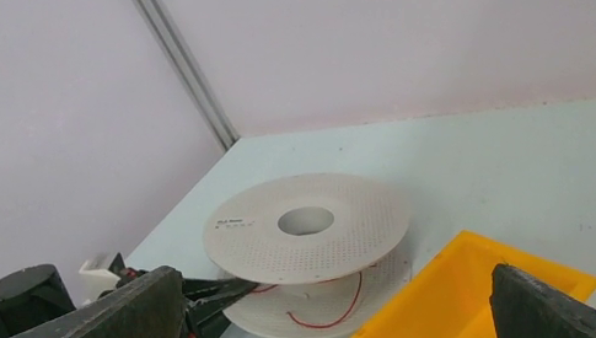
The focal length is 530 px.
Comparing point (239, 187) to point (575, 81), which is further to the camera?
point (239, 187)

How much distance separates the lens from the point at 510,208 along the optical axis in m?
0.538

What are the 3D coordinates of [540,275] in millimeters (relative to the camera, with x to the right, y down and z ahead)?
(169, 74, 352)

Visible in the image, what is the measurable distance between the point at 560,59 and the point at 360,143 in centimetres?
29.6

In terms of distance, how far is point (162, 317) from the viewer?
13.2 cm

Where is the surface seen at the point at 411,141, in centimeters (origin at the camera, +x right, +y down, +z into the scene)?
(16.0, -3.7, 74.1)

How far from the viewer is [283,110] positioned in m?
0.951

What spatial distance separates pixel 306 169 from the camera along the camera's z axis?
0.808 metres

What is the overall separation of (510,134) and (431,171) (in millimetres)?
109

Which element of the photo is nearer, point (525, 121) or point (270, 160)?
point (525, 121)

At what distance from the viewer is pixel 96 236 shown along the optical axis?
858mm

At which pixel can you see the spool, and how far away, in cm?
(307, 220), 53.4 cm

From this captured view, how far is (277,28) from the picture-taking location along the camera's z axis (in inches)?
33.58

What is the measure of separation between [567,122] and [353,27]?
32.7 centimetres

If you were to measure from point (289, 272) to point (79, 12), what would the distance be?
62.4cm

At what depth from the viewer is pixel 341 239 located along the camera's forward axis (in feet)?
1.560

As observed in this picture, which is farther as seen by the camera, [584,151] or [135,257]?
[135,257]

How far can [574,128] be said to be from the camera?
1.993 ft
